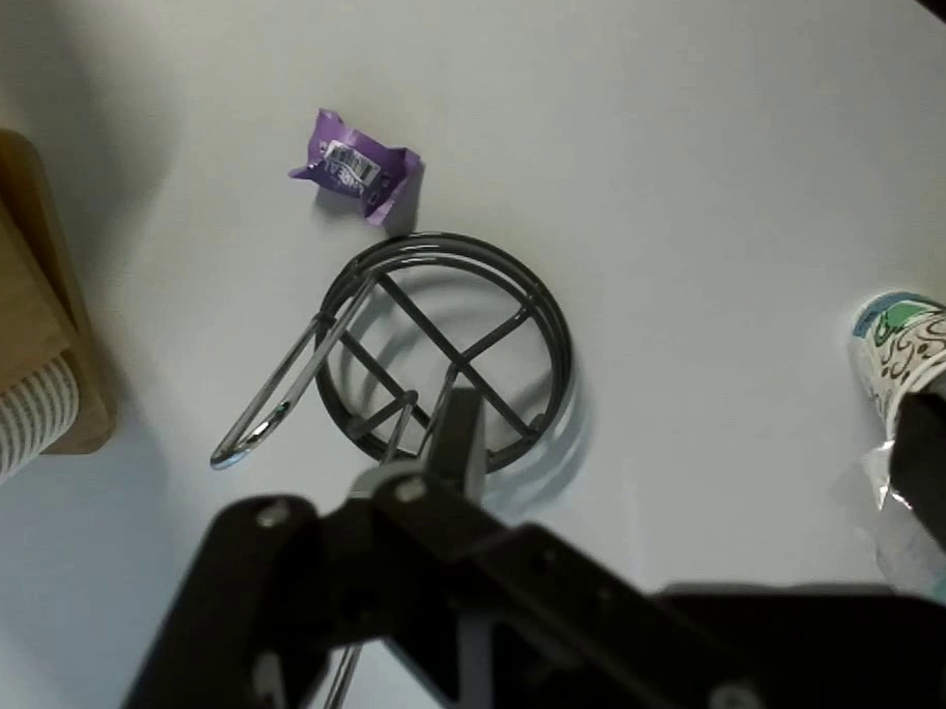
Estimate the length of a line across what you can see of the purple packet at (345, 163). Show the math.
Actual span ≈ 5.8 cm
Edge pixels: (308, 145), (400, 191)
Span in pixels = √((400 - 308)² + (191 - 145)²) = 103 px
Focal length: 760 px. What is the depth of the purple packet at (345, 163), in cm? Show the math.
Depth = focal length × actual span / span in pixels = 760 × 5.8 / 103 = 42.8 cm
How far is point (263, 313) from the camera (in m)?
0.494
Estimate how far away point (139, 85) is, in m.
0.442
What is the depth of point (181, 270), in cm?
48.4
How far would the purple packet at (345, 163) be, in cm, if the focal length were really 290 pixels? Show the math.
Depth = focal length × actual span / span in pixels = 290 × 5.8 / 103 = 16.3 cm
